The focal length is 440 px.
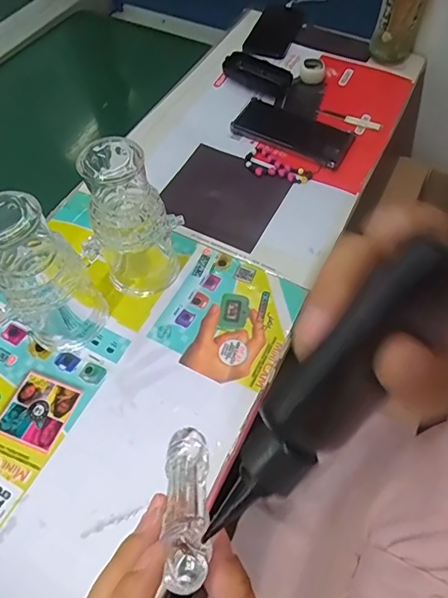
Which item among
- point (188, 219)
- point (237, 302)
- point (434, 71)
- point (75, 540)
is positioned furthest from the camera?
point (434, 71)

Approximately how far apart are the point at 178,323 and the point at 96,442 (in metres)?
0.138

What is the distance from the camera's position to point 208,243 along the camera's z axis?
527mm

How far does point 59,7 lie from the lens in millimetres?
811

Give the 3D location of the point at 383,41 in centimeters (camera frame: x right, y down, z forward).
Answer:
(25.5, -41.2, 66.9)

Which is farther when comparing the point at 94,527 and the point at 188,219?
the point at 188,219

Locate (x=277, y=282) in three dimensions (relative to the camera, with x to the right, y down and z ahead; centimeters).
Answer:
(6.0, -1.9, 49.5)

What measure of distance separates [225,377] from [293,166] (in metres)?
0.319

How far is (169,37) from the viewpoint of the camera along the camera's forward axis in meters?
0.885

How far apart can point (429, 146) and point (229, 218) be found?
1.794 ft

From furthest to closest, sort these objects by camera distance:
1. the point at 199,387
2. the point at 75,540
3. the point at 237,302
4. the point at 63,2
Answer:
the point at 63,2 → the point at 237,302 → the point at 199,387 → the point at 75,540

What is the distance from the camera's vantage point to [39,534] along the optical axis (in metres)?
0.388

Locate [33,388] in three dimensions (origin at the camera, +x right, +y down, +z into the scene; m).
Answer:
(-0.188, 0.087, 0.453)

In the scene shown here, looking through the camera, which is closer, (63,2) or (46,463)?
(46,463)

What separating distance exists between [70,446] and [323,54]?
0.692 metres

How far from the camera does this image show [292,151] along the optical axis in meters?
0.599

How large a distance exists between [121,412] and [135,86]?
84.4 cm

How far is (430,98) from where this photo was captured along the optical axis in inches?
28.23

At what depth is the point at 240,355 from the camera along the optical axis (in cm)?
45.9

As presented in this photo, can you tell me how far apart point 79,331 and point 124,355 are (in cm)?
5.6

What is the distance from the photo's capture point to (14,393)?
45.0 cm

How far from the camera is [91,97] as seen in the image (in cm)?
90.6
